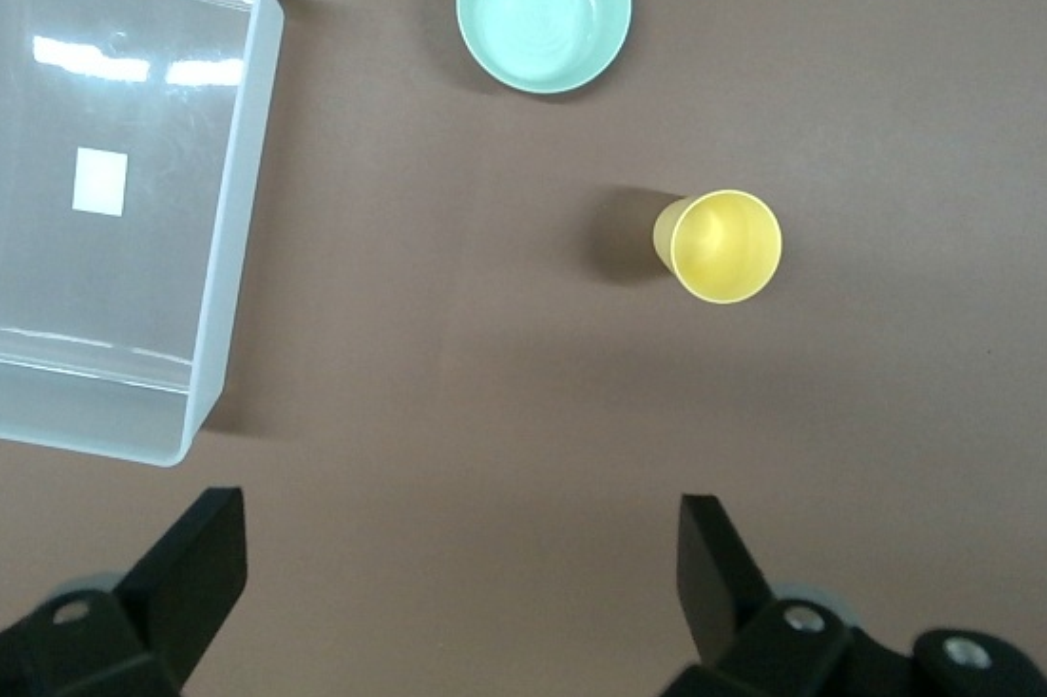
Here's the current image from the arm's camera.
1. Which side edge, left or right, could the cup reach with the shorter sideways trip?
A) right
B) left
A)
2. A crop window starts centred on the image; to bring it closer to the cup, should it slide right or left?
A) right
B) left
A)
